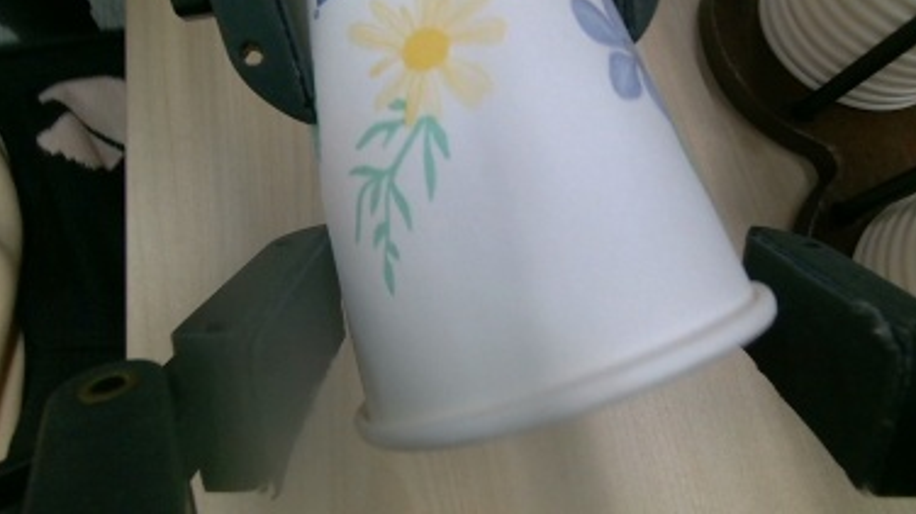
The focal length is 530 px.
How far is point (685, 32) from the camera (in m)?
0.203
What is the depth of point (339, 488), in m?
0.153
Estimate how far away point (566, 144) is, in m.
0.062
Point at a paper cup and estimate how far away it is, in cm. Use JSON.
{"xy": [546, 288], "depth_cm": 5.8}
